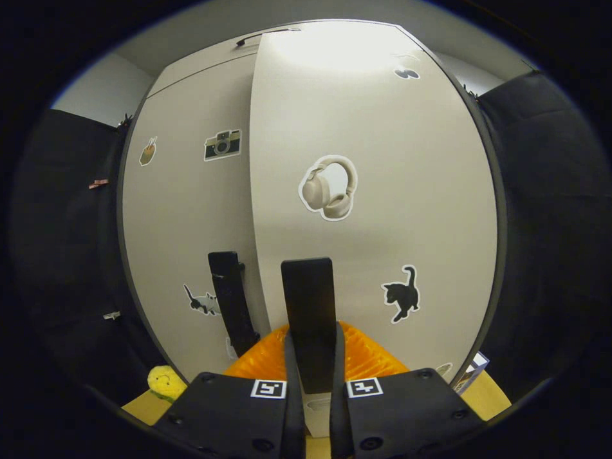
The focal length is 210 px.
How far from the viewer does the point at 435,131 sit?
0.121 metres

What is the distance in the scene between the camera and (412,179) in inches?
5.01

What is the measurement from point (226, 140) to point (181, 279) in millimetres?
203

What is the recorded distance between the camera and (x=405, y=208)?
130mm

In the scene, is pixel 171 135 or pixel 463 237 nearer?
pixel 463 237

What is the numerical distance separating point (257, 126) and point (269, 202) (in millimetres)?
67

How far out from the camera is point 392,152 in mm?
127

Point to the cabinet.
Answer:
[344,48]

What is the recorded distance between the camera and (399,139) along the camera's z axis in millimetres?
125

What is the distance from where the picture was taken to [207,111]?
0.680 ft

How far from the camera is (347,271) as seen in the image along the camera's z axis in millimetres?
136

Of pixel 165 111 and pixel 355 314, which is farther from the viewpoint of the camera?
pixel 165 111

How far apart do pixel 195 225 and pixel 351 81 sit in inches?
9.12

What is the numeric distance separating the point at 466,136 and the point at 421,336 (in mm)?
204

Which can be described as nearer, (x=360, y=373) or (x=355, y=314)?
(x=360, y=373)

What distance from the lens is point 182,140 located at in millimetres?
215

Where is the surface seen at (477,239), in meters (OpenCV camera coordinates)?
(0.141, 0.008, 0.127)

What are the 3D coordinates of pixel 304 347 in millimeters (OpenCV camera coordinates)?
(-2, 83, 108)
